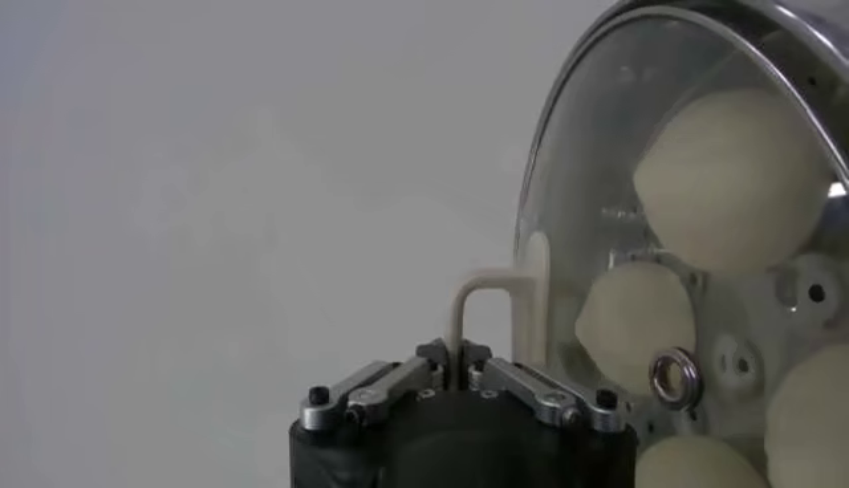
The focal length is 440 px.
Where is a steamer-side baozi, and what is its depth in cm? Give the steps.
Pixel: (634, 322)
Opposite edges: (596, 363), (679, 280)
Span in the image = sqrt((679 - 596)^2 + (363 - 280)^2) = 117 px
Real span: about 6.6 cm
Distance from the camera = focal length * real span / span in the image = 440 * 6.6 / 117 = 24.8 cm
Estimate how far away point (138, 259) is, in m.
0.47
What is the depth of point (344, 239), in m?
0.47
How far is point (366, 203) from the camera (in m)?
0.47
